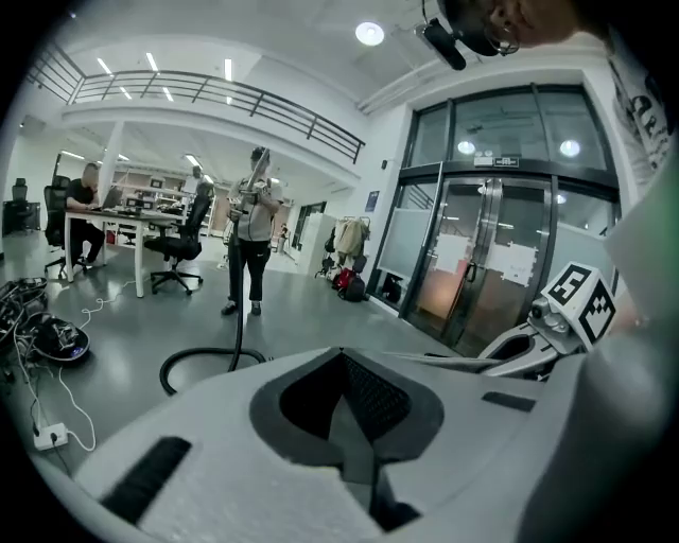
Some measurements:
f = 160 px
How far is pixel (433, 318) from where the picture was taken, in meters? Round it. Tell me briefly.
In camera coordinates, pixel (433, 318) has a depth of 2.20 meters.
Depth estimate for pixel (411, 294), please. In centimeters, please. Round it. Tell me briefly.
The camera sees pixel (411, 294) at a depth of 255 centimeters.
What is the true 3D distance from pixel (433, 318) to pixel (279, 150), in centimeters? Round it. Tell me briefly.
The Euclidean distance from pixel (433, 318) to pixel (279, 150) measures 408 centimeters.
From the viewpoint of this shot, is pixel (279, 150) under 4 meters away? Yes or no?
yes
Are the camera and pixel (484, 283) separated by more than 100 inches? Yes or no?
no
